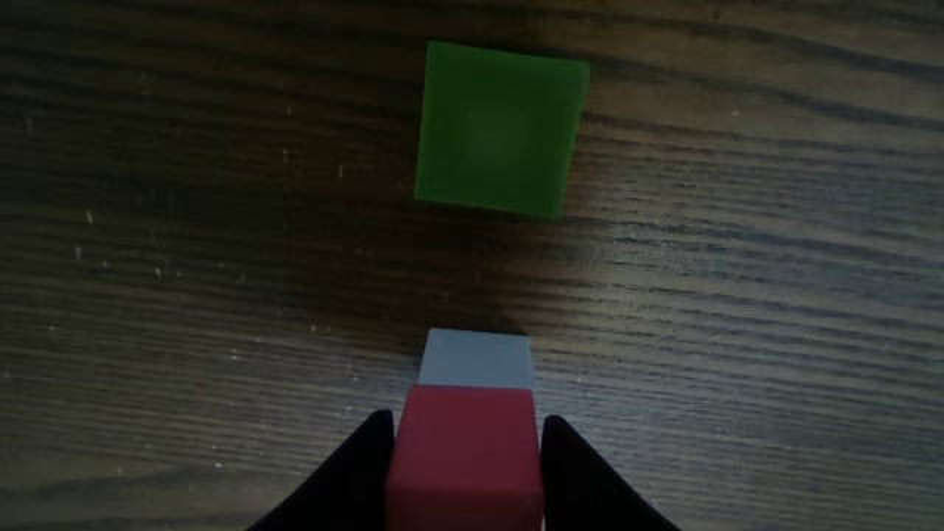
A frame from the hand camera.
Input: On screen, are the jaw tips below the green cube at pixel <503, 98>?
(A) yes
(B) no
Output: A
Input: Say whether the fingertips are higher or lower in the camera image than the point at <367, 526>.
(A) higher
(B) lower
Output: A
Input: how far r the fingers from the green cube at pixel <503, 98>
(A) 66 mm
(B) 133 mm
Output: A
